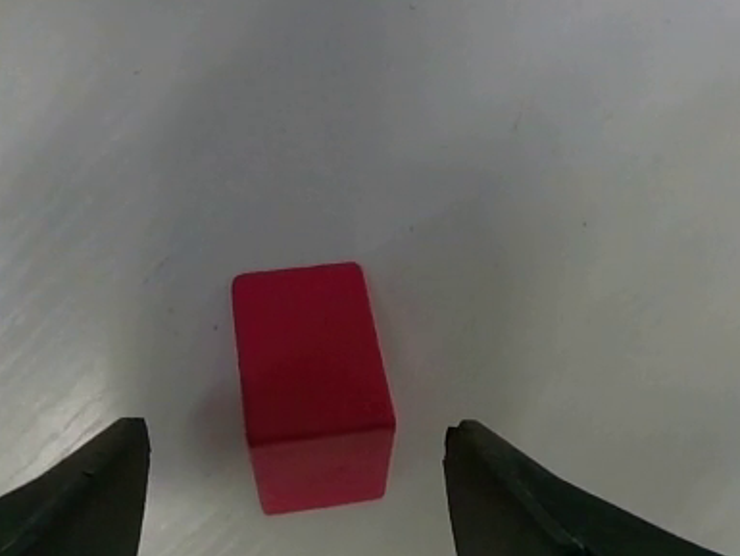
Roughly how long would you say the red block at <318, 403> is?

5.4 centimetres

